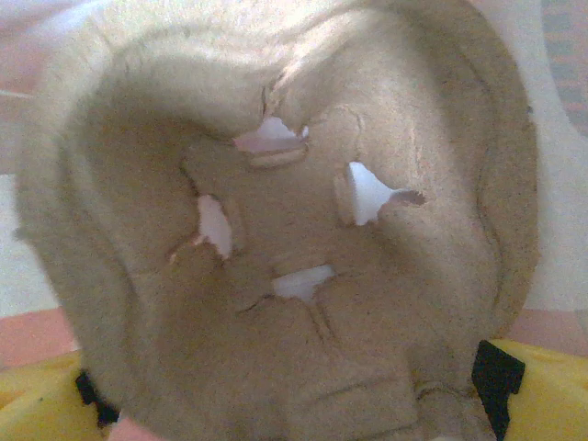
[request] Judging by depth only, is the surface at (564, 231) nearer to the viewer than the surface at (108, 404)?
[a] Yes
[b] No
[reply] [b] No
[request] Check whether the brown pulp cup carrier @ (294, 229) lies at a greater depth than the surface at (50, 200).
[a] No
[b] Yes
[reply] [b] Yes
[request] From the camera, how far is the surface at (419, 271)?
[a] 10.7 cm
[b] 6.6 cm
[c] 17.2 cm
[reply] [a] 10.7 cm
